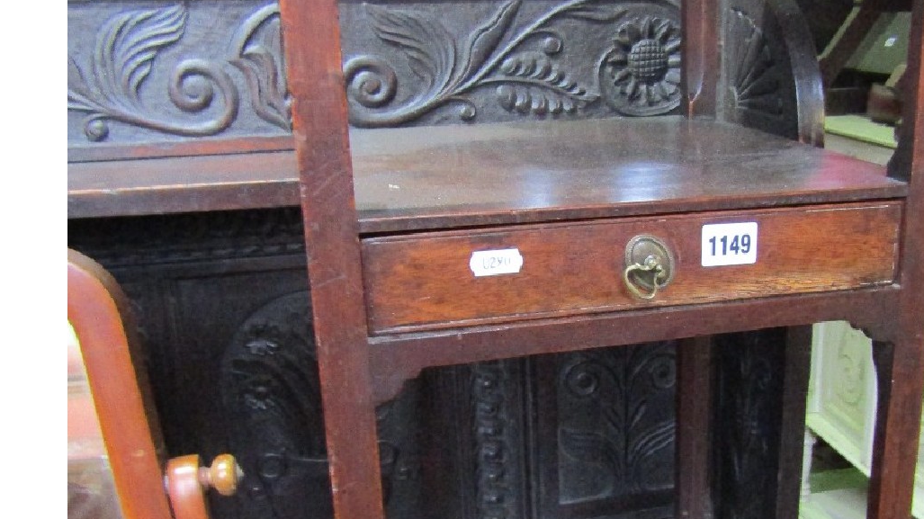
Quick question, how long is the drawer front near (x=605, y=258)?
32.6 centimetres
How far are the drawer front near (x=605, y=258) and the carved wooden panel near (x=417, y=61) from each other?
45.2 centimetres
